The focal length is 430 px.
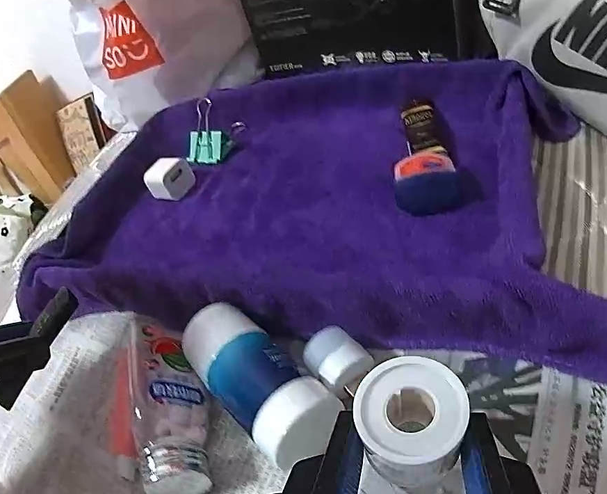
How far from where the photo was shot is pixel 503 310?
0.142 metres

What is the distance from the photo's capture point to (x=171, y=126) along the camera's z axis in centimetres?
40.0

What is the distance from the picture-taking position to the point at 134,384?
0.578 feet

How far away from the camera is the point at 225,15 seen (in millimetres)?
404

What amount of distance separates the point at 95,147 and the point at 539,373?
34.91 inches

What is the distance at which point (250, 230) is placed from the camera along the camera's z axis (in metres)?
0.269

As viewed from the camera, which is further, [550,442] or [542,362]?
[542,362]

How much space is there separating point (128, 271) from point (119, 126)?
36.5cm

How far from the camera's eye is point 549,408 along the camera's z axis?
0.449ft

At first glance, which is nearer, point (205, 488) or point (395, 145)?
point (205, 488)

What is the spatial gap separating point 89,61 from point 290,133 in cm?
31.5

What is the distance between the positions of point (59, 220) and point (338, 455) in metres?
0.457

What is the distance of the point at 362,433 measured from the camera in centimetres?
9.6

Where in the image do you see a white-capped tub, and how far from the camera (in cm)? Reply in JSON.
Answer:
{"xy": [410, 410], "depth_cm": 10.4}

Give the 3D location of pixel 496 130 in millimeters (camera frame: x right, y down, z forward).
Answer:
(119, -79, 250)

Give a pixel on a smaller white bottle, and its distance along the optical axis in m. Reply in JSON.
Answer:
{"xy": [335, 356], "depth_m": 0.165}

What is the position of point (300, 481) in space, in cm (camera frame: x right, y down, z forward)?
(-0.3, 4.8, 8.1)

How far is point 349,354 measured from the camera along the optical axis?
6.42 inches

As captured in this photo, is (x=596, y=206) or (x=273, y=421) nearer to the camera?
(x=273, y=421)
